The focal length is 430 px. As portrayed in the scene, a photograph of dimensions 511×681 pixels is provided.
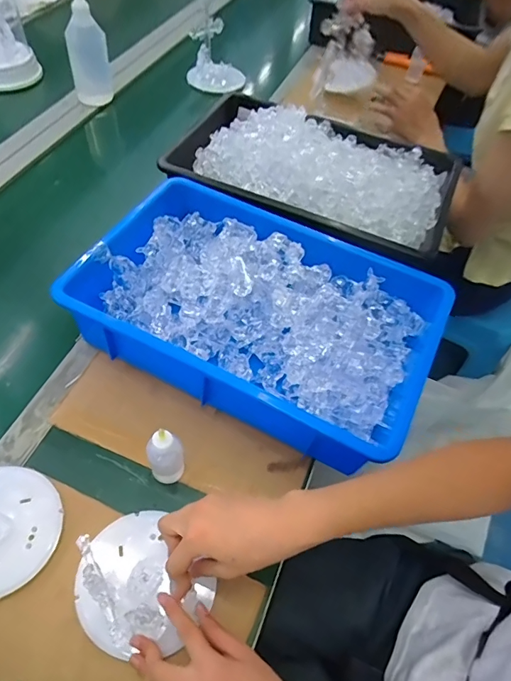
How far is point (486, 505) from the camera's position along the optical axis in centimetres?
34.5

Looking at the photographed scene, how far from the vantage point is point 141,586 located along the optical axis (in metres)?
0.368

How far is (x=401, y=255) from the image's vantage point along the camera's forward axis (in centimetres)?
59.2

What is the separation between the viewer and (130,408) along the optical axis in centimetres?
50.8

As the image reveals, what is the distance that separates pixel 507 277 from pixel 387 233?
0.470 m

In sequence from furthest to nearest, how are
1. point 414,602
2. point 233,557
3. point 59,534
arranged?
point 414,602
point 59,534
point 233,557

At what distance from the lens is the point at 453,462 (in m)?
0.353

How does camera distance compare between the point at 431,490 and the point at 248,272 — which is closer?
the point at 431,490

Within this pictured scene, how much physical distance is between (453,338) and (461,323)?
5.1 centimetres

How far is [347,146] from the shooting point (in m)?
0.669

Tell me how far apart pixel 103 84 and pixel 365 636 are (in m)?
1.070

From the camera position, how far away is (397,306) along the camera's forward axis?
573 millimetres

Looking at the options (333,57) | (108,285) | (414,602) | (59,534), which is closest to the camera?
(59,534)

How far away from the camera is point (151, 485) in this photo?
449mm

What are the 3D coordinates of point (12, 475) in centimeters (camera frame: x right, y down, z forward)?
(-25.9, 14.4, 42.9)

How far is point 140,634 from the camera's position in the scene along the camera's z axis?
1.139 feet

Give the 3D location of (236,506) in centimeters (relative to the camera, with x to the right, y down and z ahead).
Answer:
(-1.6, 13.9, 34.2)

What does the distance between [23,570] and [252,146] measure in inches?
24.14

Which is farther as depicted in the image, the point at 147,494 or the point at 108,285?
the point at 108,285

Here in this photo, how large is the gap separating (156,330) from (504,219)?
66.8 centimetres

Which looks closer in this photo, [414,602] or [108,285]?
[414,602]

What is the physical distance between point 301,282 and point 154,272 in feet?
0.633

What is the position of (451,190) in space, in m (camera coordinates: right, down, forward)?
(0.317, -0.237, 0.767)
